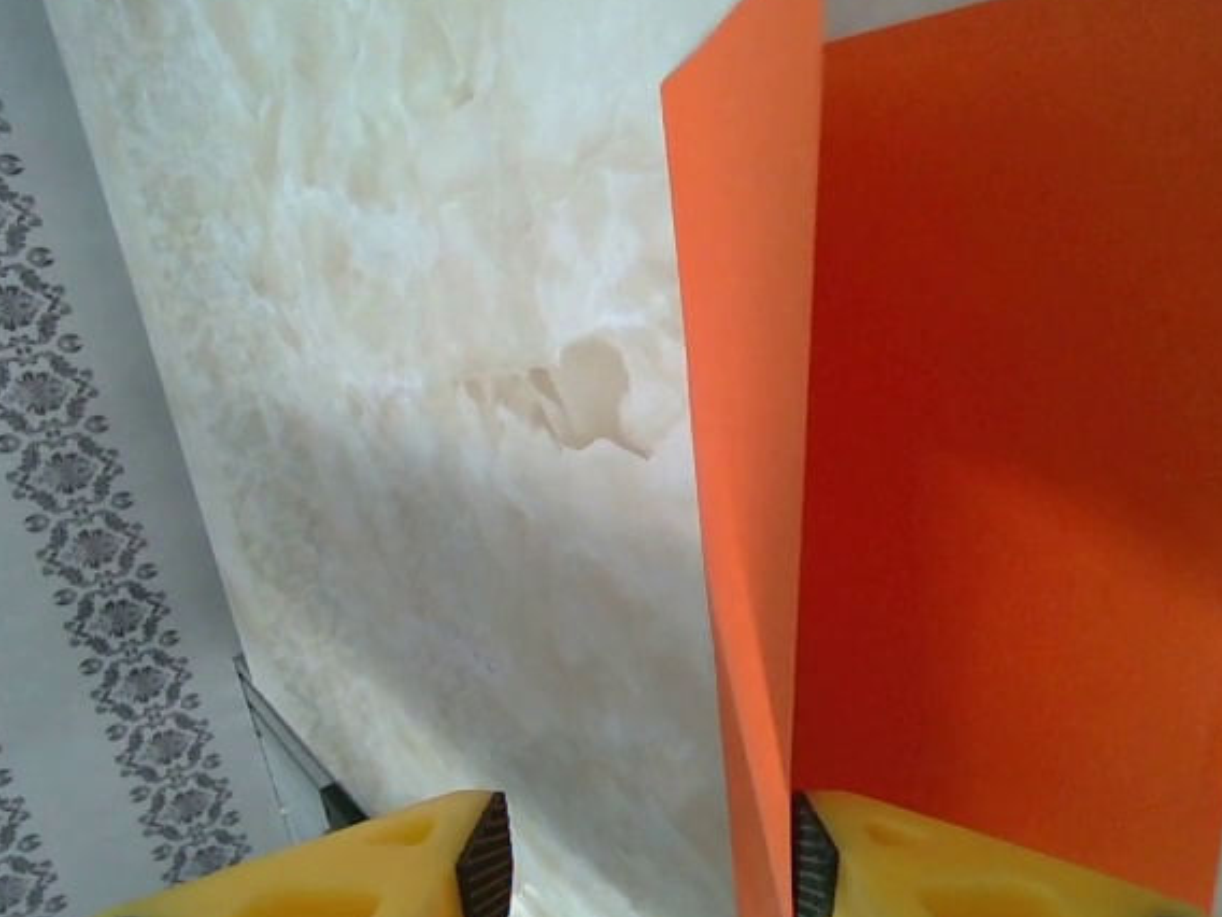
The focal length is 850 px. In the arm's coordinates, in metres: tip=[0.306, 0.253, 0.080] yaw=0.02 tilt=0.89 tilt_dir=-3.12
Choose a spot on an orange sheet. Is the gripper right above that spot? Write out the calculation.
Orange sheet: pixel (1072, 188)
Spot straight below the gripper: (980, 621)
Gap right in the image ~ 0.000 m
Gap up in the image ~ 0.063 m
Image right, in the arm's axes = (cos(yaw), sin(yaw)) = (cos(0.02), sin(0.02)) = (1.000, 0.020)
Image up, in the arm's axes = (-sin(yaw), cos(yaw)) = (-0.020, 1.000)
Move = gap right * image right + gap up * image up = 0.000 * (1.000, 0.020) + 0.063 * (-0.020, 1.000) = (-0.001, 0.063) m
New position = tip + move = (0.306, 0.253) + (-0.001, 0.063) = (0.305, 0.316) m
Length of the move = sqrt((-0.001)**2 + 0.063**2) = 0.063 m
Lined up (within 0.02 m)? 0.063 >= 0.02, so no
